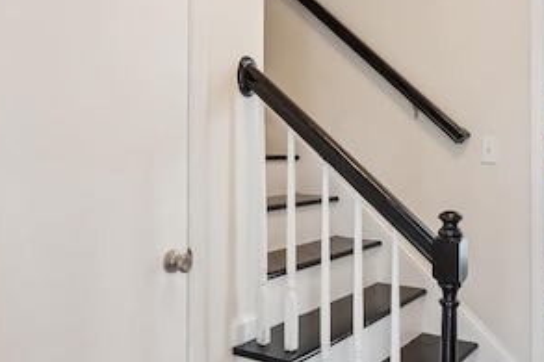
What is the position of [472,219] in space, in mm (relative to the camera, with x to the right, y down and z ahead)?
(844, 164, 2465)

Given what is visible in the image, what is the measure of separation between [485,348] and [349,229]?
771mm

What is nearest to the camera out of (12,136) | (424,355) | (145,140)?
(12,136)

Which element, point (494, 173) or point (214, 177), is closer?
point (214, 177)

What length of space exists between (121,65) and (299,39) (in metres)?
1.54

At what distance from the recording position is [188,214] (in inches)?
68.4

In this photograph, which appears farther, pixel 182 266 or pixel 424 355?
pixel 424 355

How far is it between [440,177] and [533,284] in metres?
0.58

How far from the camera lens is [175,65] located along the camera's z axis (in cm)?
170

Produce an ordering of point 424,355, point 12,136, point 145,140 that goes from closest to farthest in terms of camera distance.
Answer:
point 12,136
point 145,140
point 424,355

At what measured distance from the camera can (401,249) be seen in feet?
8.52

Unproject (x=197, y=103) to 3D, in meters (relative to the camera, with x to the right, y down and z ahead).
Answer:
(-0.21, -0.22, 1.76)

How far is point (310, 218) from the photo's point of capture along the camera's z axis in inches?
97.9

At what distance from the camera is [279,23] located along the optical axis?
9.92 feet

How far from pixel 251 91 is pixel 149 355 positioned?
0.83 metres

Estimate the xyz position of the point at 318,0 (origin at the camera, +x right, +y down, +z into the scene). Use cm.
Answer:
(23, -86, 292)

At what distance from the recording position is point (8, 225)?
133cm

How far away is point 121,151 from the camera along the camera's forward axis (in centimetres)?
156

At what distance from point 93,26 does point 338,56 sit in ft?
5.07

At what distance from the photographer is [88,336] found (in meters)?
1.49

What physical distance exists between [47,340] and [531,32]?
2.00 metres

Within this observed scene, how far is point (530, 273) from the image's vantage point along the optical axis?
7.58ft
